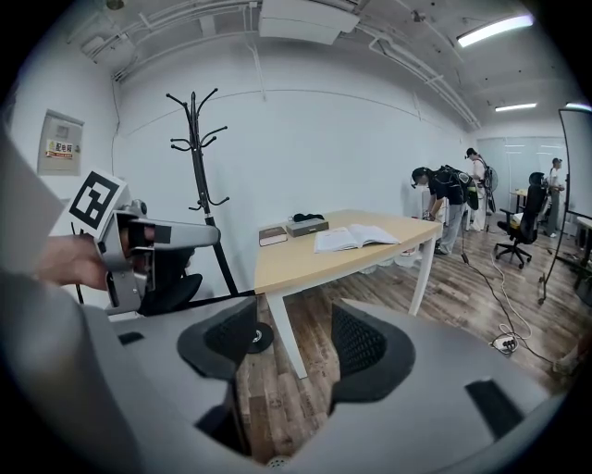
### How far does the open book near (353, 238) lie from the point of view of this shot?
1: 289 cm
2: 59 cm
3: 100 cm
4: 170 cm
2: 59 cm

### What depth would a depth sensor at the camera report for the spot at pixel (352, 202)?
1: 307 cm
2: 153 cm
2: 153 cm

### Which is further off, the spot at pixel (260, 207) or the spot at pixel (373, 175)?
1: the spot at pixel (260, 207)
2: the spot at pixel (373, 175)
2: the spot at pixel (373, 175)

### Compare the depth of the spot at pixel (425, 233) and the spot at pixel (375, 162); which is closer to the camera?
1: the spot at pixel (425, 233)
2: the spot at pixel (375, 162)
1: the spot at pixel (425, 233)

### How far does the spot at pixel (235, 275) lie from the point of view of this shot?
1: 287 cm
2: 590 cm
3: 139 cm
3: 139 cm

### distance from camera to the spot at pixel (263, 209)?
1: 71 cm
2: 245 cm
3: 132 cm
3: 132 cm

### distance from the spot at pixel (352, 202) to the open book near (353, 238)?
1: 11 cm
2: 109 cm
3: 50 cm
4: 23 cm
2: 109 cm

